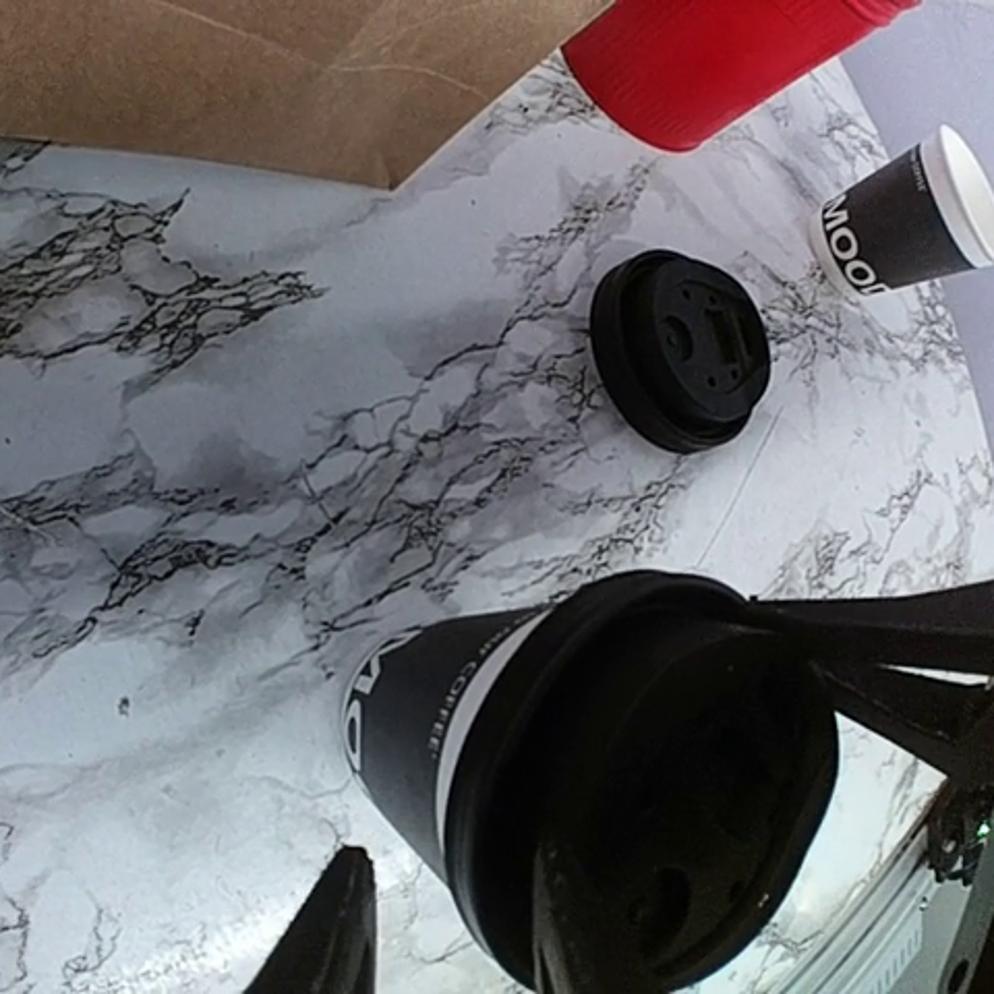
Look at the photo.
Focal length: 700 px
Q1. If I want the jaws centered on the cup at [916, 222] vertically in the wrist view, how far up or down do I go (mm)? Roughly is fine. Number only. Use signs: + is down.
A1. -105

Q2. How far is the black lid at [680, 351] from where the fingertips are (mm)? Roughly is fine. Number only.
A2. 230

Q3. What's the approach distance from the fingertips to the cup at [916, 222] (mm)? Roughly is fine. Number only.
A3. 281

Q4. Horizontal alignment with the cup at [916, 222] requires moving which way, left or right?
A4. right

